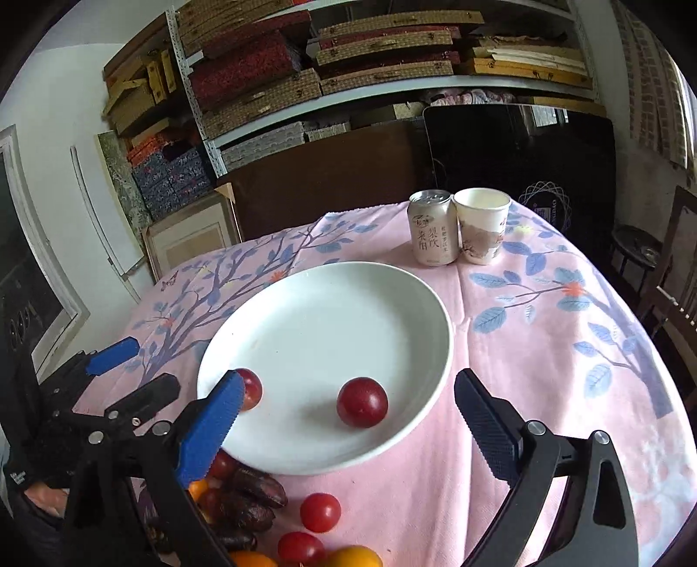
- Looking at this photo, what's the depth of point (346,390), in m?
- approximately 0.190 meters
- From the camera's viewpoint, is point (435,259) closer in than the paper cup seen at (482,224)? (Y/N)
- N
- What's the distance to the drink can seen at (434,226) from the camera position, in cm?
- approximately 30.8 centimeters
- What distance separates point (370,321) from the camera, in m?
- approximately 0.292 meters
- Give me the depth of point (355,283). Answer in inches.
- approximately 13.1 inches
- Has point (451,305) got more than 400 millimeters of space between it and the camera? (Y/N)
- N
